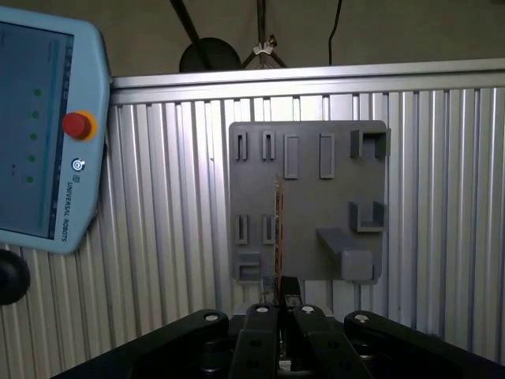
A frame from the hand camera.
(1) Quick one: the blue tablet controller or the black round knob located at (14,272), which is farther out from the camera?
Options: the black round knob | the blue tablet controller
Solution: the black round knob
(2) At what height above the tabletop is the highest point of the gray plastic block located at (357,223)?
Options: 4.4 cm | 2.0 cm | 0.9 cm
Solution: 4.4 cm
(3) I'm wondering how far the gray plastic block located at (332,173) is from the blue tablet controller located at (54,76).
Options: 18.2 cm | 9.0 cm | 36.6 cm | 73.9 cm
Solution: 36.6 cm
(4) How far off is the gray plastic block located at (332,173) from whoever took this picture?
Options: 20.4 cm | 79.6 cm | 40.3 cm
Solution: 40.3 cm
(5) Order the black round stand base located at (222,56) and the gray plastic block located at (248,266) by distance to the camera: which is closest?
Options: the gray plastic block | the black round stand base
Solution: the gray plastic block
